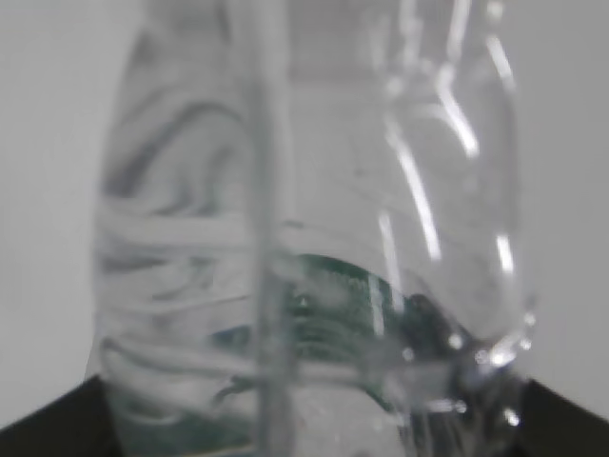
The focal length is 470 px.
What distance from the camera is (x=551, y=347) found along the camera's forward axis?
32.5 centimetres

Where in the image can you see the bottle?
(314,239)

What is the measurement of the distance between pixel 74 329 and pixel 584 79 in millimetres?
500

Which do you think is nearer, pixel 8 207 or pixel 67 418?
pixel 67 418

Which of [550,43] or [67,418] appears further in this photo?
[550,43]

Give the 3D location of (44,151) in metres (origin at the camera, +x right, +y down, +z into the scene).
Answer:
(-0.205, -0.047, 0.367)

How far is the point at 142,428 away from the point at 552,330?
0.32 metres

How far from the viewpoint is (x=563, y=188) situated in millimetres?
326

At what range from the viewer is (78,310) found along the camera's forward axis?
1.552 ft

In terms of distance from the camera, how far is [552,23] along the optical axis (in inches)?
13.11

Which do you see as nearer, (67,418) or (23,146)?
(67,418)

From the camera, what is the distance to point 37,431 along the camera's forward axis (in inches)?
2.49

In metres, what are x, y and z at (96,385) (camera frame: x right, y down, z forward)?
(-0.034, 0.028, 0.077)

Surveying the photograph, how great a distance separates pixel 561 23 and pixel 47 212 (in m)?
0.42

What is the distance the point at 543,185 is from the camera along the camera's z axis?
1.080 ft

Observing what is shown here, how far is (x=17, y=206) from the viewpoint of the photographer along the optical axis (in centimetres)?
38.6

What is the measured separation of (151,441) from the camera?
0.08m

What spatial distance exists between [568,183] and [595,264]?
5.7 cm
